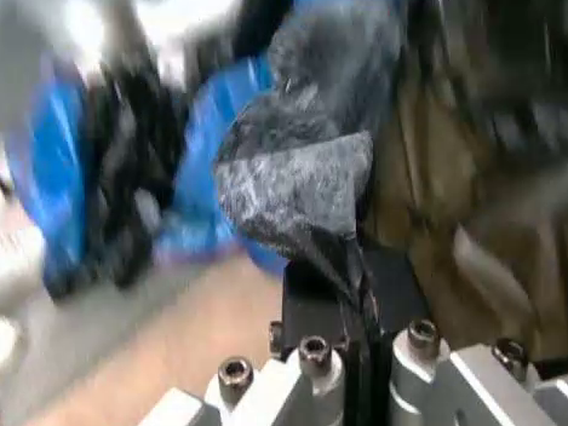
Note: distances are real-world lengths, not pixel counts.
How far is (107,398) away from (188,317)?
0.176 metres

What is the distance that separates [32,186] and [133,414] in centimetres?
39.6

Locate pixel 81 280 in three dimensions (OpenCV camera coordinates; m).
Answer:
(-0.436, 0.109, 0.849)

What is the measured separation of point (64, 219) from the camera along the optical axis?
791 millimetres

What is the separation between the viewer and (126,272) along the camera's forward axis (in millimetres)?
828

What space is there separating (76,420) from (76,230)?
0.278 metres

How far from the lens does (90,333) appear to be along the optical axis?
801 millimetres

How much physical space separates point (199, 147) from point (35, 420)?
49.7 centimetres

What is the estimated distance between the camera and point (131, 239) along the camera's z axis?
825 mm

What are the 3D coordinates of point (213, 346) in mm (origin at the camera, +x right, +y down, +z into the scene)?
(-120, 172, 669)

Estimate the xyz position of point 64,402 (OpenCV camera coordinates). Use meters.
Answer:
(-0.409, 0.265, 0.723)

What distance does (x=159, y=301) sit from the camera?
0.785 metres

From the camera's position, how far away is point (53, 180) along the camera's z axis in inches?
30.64

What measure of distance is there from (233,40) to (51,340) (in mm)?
602

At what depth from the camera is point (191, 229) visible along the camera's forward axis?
2.752 ft

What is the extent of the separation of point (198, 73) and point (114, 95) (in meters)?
0.212

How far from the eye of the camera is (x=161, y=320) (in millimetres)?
755

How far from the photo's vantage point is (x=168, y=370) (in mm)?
683
